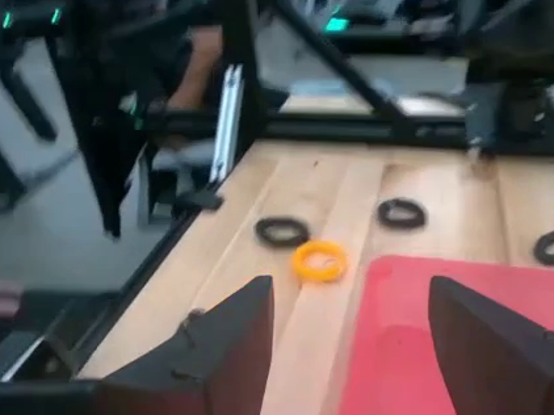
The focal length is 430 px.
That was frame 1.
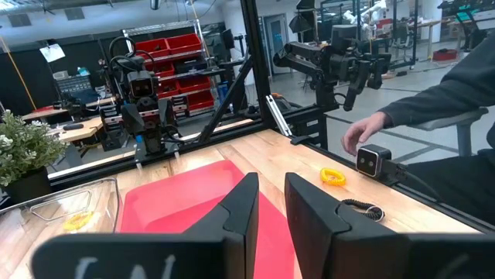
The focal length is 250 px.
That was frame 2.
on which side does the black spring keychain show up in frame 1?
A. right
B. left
A
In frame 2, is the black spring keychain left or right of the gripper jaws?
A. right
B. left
A
